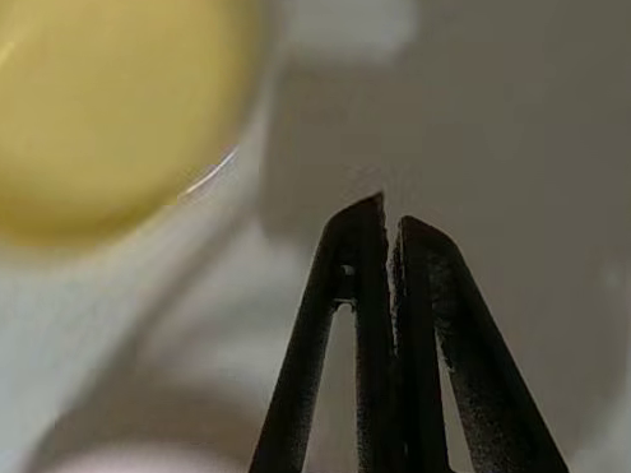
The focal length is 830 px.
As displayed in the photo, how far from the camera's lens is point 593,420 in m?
0.27

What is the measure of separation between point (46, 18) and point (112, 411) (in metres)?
0.14

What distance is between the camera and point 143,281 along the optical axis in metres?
0.28

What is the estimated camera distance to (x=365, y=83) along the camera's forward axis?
28.8cm

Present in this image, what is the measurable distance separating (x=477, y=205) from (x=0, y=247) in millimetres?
158

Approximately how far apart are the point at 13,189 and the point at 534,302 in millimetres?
183

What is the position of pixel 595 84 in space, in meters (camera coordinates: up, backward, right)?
(0.051, -0.282, 0.094)

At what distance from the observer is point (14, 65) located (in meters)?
0.30

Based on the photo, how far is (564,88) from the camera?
28.3cm

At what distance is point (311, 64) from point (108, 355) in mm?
122

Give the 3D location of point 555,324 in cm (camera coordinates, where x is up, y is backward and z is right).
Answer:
(-2.9, -27.2, 7.9)

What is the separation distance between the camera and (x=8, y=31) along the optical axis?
0.956ft

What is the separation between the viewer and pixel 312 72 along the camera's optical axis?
0.952 feet

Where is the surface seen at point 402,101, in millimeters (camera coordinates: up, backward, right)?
(46, -286, 30)

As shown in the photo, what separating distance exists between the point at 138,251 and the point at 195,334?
0.04m

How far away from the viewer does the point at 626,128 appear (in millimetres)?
279

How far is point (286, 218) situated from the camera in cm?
28.4

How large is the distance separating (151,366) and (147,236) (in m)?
0.04
